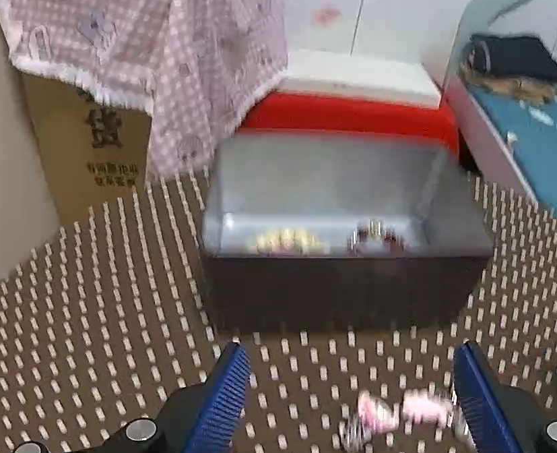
Estimate the distance between the camera and the spot at pixel (485,168). No need to be exact. Don't use digits.
=> One hundred eleven centimetres
Tell me how much more distant the spot at pixel (454,112) is than the spot at pixel (40,18). No need to be exact. Don't use digits.
=> Sixty-eight centimetres
Give me the range from the camera to the spot at pixel (230,319). No need to be exact. Don't use digits.
=> Twenty-one centimetres
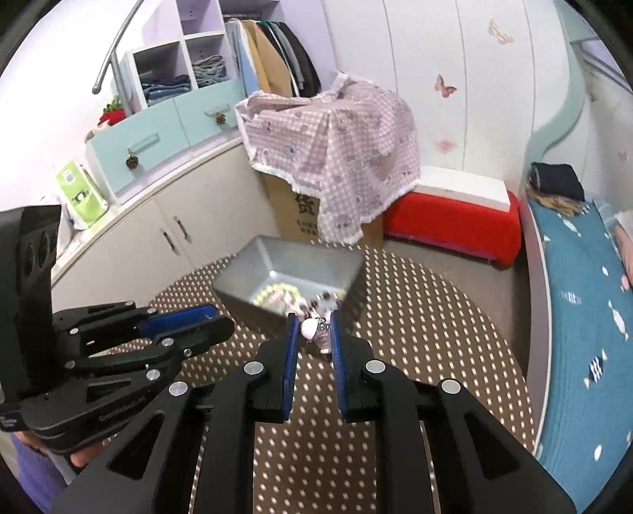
Estimate the distance between the camera and the spot at pixel (438,140). No need to be exact. Don't use digits.
=> One hundred fifteen centimetres
Give me the range from the camera to the spot at pixel (313,384). No need to be exact. Don't use digits.
=> Twenty-two centimetres
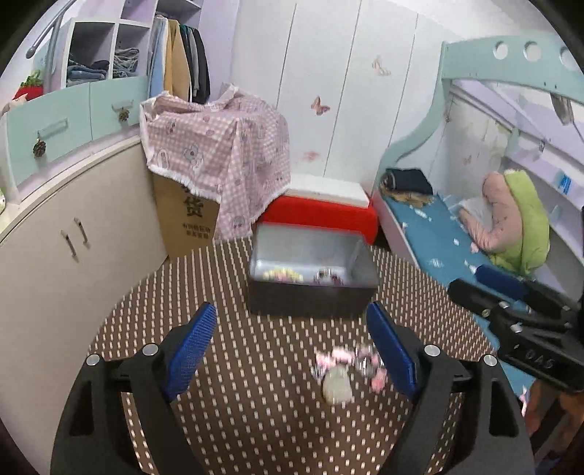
Estimate the distance between the camera and the spot at pixel (419,126). No need to be exact. Don't use digits.
=> One hundred twenty-four centimetres
Give me the range from the camera to the spot at pixel (395,232). No need to be exact. Don't use digits.
=> One hundred fourteen centimetres
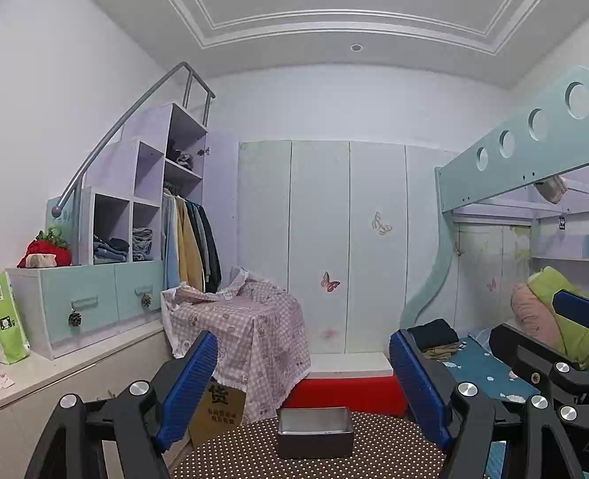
Estimate the distance between the camera and the spot at pixel (426,345). No need to be exact. Don't use digits.
=> One hundred forty-three centimetres
Give me the range from the camera to the spot at pixel (398,309). No need to be exact. Don't use digits.
=> One hundred seventy-four centimetres
